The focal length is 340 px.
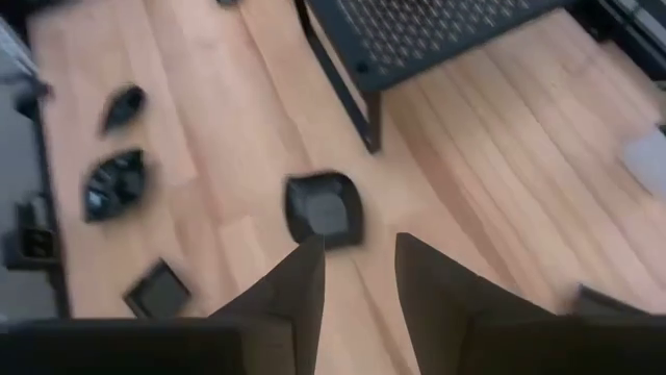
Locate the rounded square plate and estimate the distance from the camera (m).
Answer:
[324,208], 0.369 m

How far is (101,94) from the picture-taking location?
49.6cm

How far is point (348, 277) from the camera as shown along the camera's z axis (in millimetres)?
364

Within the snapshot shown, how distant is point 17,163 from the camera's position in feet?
1.553

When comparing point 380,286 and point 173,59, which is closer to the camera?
point 380,286

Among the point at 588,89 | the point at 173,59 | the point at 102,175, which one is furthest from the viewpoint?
the point at 173,59

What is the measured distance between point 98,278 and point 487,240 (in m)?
0.453

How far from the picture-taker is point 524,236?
34.8cm

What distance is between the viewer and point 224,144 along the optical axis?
1.435 ft

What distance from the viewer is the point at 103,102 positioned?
49.0cm

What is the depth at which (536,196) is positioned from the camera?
359 millimetres

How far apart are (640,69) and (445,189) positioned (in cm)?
26.4

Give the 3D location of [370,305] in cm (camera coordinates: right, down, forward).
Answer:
(4.2, 12.0, 35.2)

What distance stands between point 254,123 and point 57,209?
0.943ft

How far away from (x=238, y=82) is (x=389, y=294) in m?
0.335

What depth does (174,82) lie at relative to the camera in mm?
480

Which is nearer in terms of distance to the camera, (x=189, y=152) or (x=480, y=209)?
(x=480, y=209)

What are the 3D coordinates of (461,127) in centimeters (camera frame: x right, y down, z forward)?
(15.3, -7.3, 39.5)
